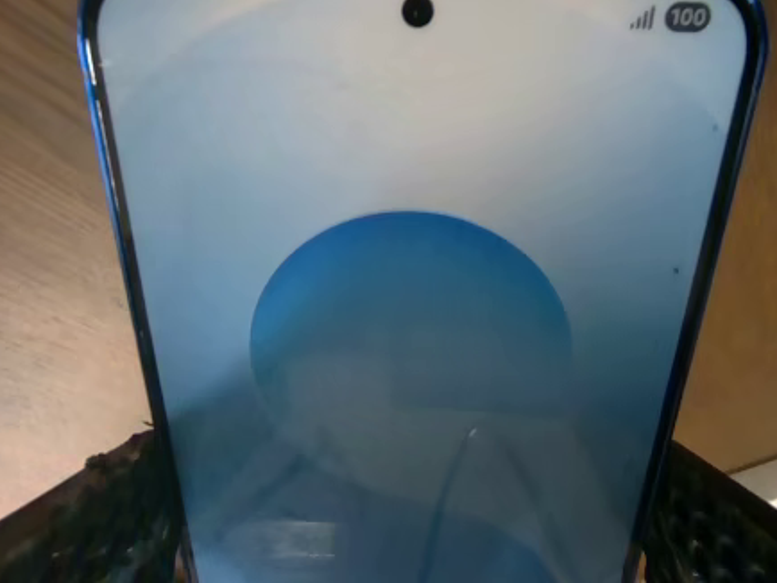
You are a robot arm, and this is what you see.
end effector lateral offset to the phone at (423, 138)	0.1 centimeters to the right.
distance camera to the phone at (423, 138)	6.7 centimeters.
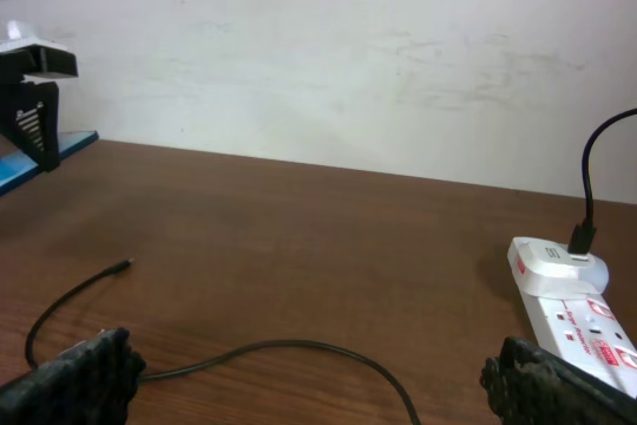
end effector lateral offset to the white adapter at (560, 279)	20.6 centimeters to the right.
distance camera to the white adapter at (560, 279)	32.4 centimeters.
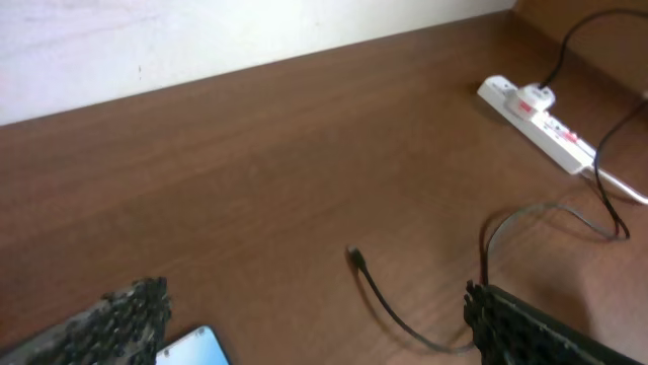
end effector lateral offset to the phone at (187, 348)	10.9 centimeters to the left.
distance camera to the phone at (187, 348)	26.2 centimeters.
